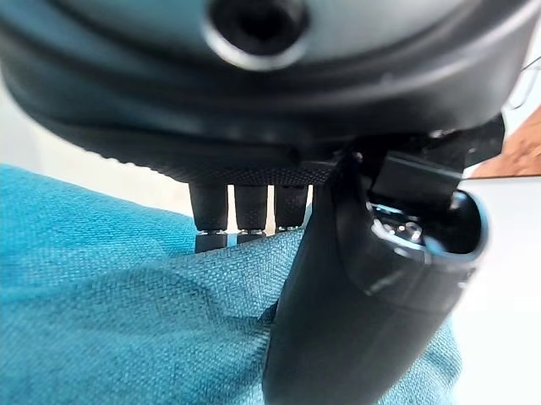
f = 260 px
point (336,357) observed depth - 3.2 in.
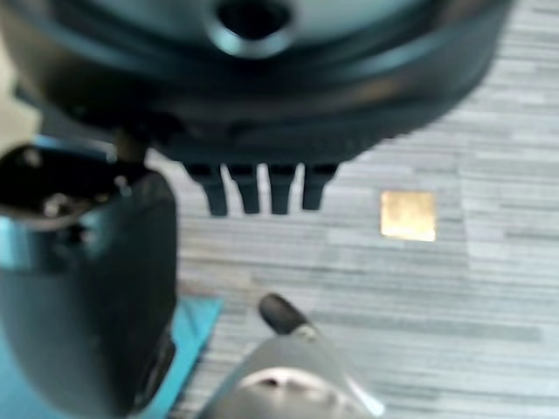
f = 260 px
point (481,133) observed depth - 24.7 in.
